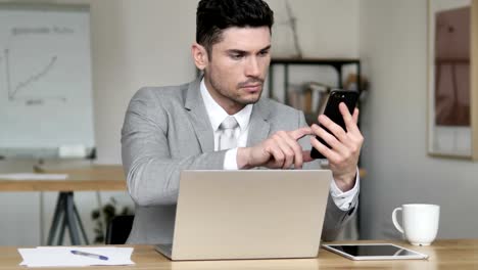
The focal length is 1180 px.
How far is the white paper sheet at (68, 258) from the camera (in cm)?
222.7
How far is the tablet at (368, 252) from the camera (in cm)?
231.9
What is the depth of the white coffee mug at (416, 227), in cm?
244.7
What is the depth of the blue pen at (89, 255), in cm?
223.8
